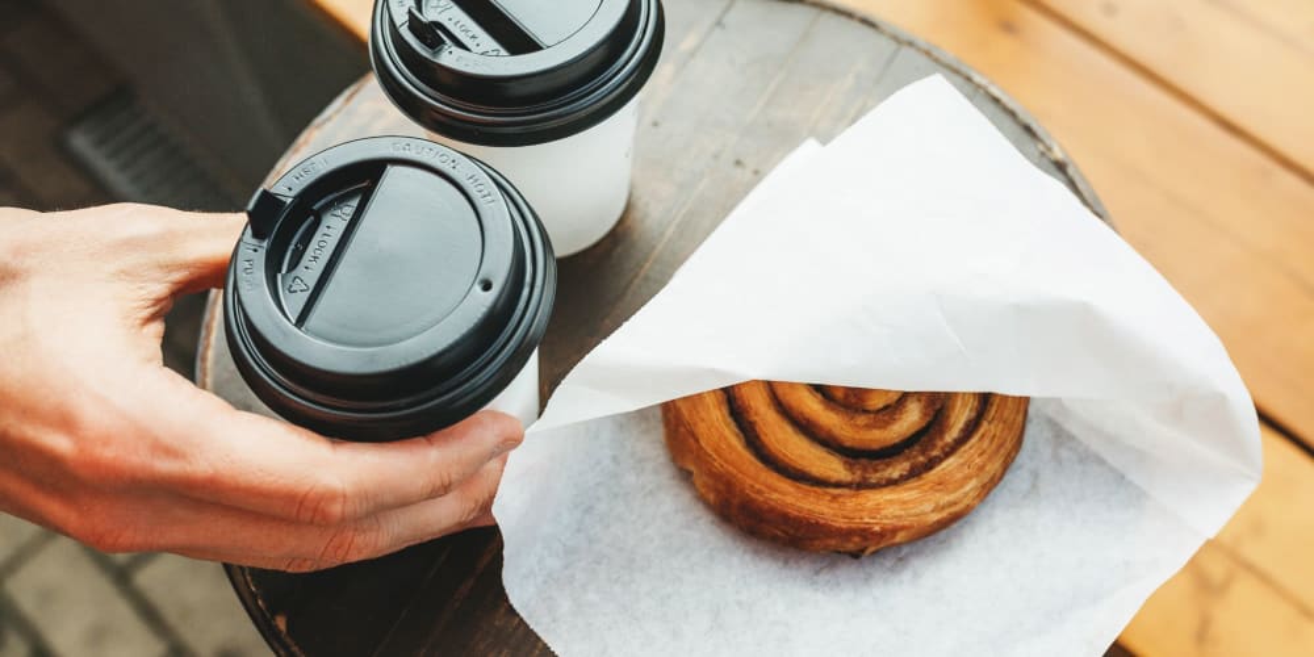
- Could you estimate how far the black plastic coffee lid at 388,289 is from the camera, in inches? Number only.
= 15.0
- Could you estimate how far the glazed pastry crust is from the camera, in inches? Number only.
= 17.2
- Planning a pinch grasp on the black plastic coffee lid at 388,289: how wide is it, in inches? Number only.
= 3.6
